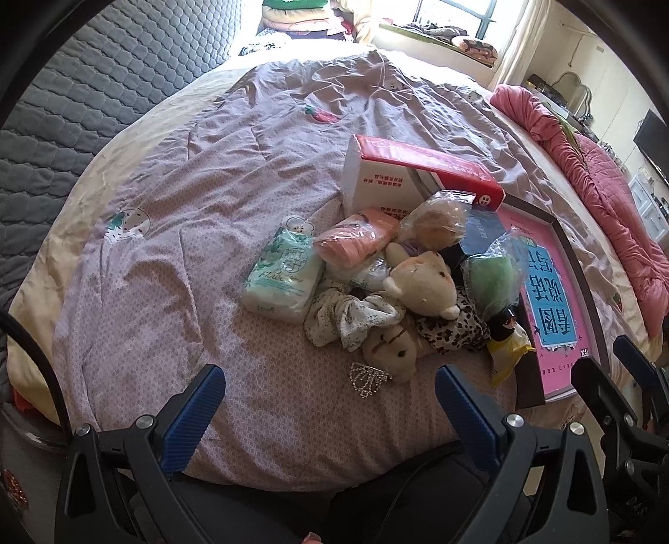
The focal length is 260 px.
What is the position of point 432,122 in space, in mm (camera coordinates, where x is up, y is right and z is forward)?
(386, 229, 457)

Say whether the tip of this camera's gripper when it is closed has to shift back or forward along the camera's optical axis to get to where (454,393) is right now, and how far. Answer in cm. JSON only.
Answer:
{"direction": "back", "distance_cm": 4.1}

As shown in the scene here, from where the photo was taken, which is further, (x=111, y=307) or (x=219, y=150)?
(x=219, y=150)

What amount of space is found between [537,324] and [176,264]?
407 millimetres

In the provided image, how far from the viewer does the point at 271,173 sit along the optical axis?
29.0 cm

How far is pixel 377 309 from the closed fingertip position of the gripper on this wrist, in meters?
0.068

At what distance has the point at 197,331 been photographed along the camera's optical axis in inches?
7.43

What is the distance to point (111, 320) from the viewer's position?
173 millimetres

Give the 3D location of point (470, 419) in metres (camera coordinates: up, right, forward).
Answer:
(-0.046, 0.050, 0.075)

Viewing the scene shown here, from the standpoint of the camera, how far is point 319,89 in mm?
434

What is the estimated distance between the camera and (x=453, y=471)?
0.522 ft

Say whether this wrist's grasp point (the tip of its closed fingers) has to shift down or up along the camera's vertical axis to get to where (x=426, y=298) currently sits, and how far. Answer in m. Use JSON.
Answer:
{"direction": "up", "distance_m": 0.031}

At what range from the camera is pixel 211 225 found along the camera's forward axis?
0.238 meters

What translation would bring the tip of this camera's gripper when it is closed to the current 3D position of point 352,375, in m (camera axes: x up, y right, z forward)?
(-0.026, 0.015, 0.053)

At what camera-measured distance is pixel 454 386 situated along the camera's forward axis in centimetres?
9.0

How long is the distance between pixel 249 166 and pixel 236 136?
93 millimetres

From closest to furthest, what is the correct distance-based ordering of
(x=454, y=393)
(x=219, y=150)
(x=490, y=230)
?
(x=454, y=393)
(x=490, y=230)
(x=219, y=150)

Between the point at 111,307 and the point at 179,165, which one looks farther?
the point at 179,165

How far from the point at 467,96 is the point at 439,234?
0.803m

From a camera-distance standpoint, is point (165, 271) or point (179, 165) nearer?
point (165, 271)

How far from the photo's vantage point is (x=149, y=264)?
203 mm

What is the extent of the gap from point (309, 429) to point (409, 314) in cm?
11.7

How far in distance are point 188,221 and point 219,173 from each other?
8.4 cm

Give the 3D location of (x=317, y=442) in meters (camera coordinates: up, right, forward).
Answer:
(-0.114, -0.011, 0.172)

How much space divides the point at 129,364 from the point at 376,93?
2.186ft

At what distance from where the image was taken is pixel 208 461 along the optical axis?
5.94 inches

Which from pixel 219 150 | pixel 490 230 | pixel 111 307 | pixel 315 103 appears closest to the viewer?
pixel 111 307
